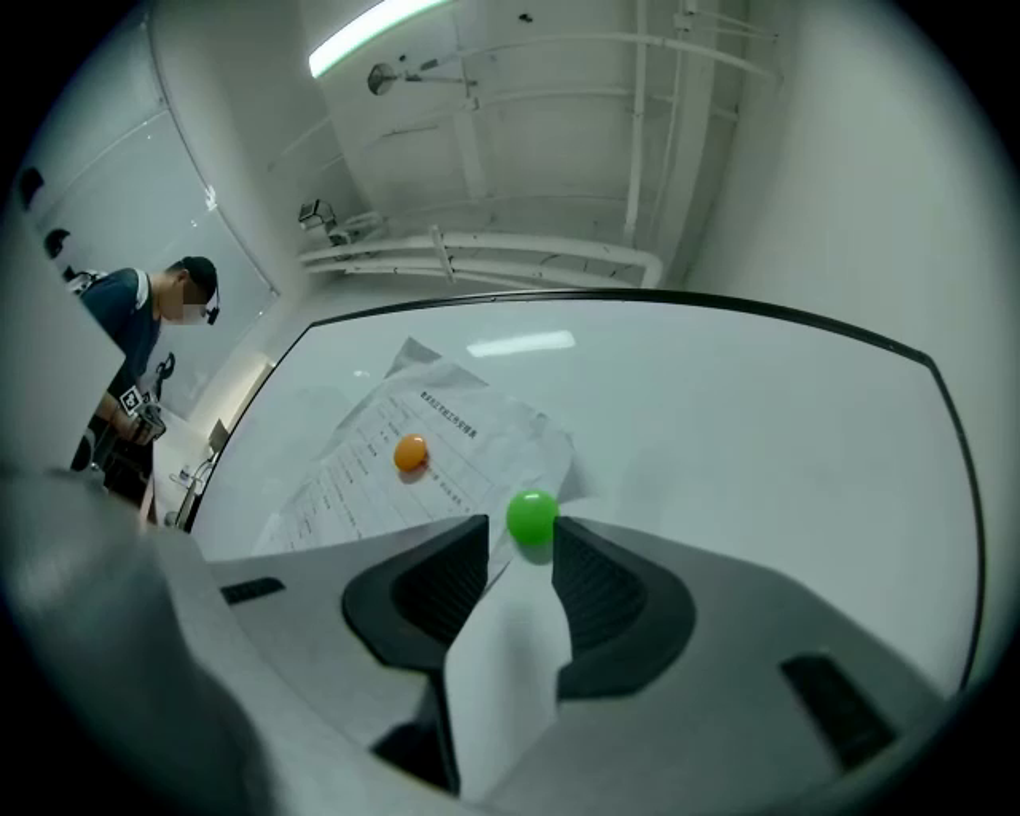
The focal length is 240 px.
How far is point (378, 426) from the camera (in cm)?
20.7
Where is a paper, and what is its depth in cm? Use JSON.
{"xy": [494, 447], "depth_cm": 15.9}
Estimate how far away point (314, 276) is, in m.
2.14
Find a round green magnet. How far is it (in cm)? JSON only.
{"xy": [533, 510], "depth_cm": 12.0}
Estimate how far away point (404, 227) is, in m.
2.12
